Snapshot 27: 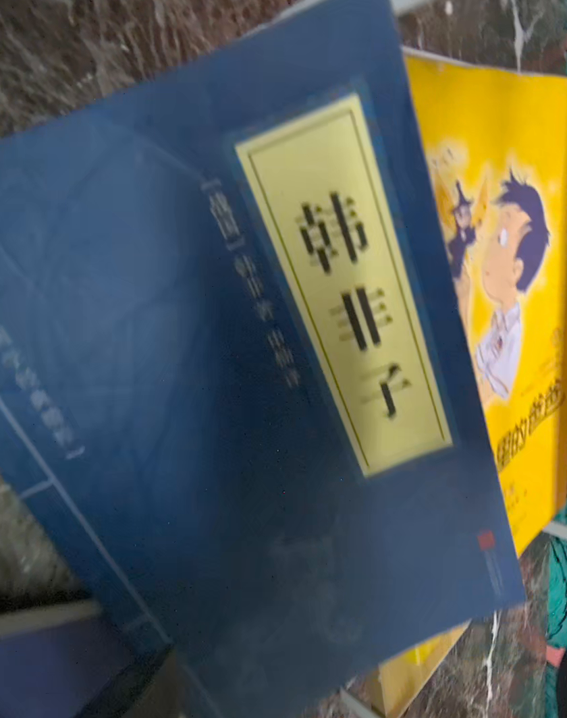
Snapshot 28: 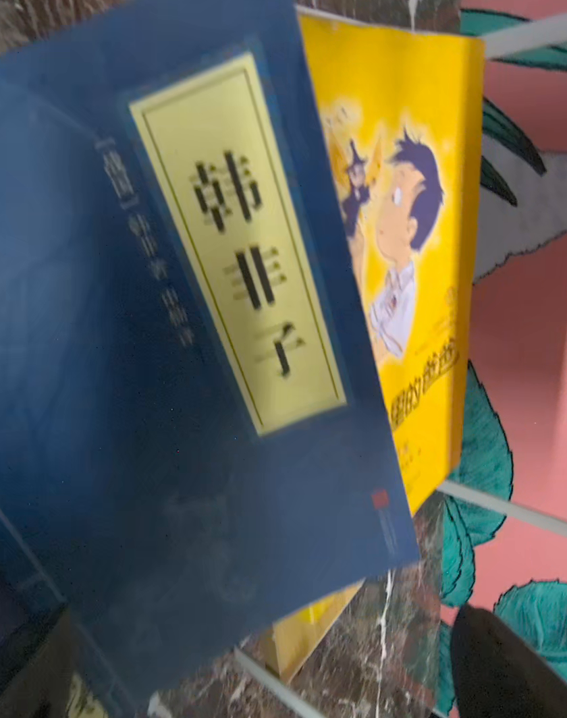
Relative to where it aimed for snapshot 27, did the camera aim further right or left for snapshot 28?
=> right
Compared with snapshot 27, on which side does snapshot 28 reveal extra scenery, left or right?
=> right
